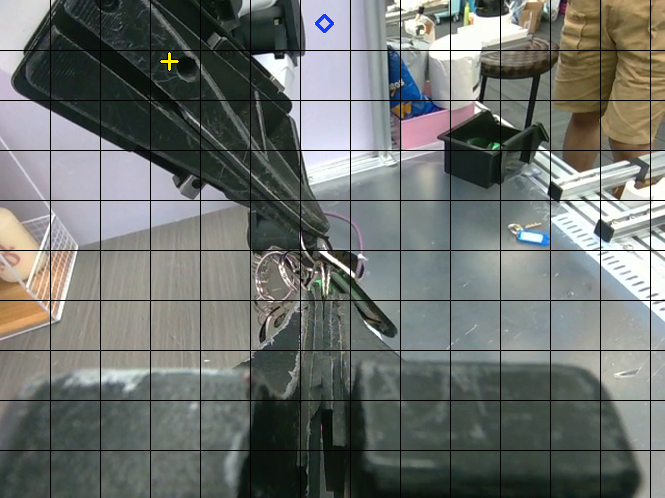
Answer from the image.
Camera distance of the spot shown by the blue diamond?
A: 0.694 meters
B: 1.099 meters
A
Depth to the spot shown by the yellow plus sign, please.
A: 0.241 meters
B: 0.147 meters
B
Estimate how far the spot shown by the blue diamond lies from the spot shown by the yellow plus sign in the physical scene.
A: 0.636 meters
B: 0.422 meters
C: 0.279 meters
A
